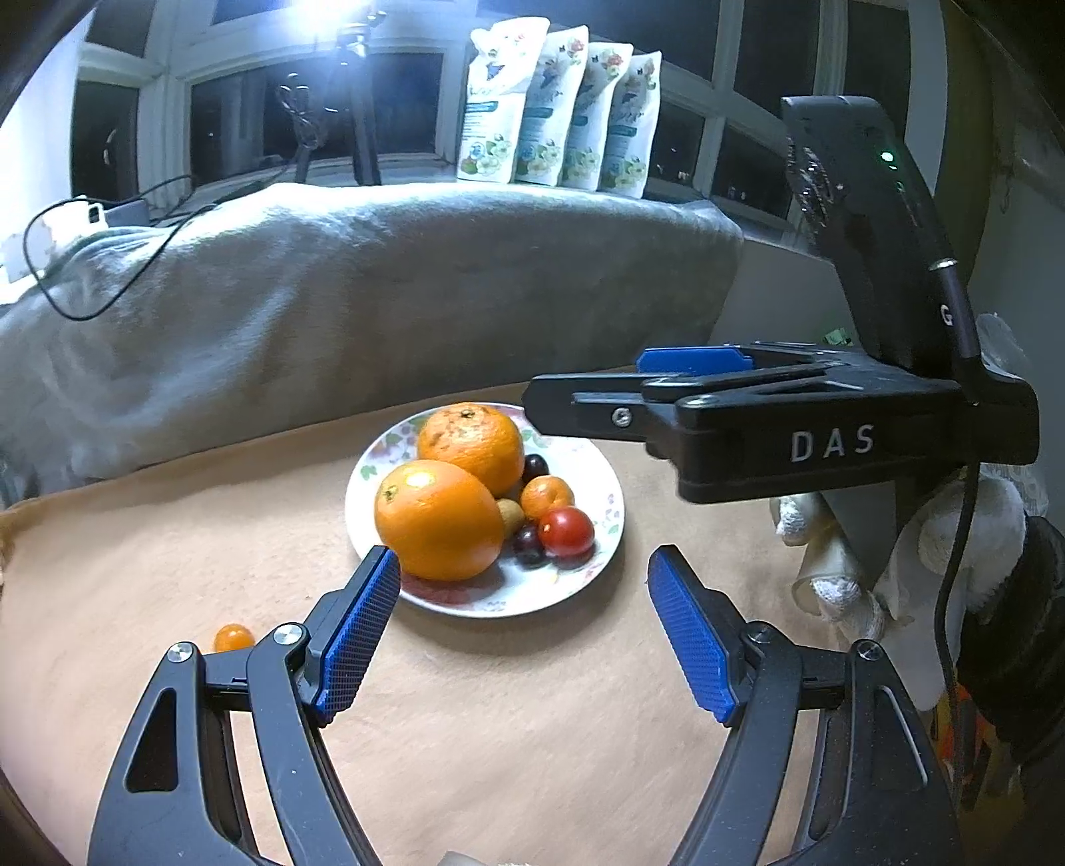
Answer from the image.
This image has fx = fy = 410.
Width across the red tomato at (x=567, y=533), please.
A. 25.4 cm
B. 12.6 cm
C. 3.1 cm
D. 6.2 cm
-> C
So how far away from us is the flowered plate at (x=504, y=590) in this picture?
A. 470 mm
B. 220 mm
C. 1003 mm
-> B
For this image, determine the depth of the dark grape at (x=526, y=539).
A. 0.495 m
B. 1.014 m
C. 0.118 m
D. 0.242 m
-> D
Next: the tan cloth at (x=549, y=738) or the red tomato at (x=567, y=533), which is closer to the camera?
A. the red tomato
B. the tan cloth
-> B
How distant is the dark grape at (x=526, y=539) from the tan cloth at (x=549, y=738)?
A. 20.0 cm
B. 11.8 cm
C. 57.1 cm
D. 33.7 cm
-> B
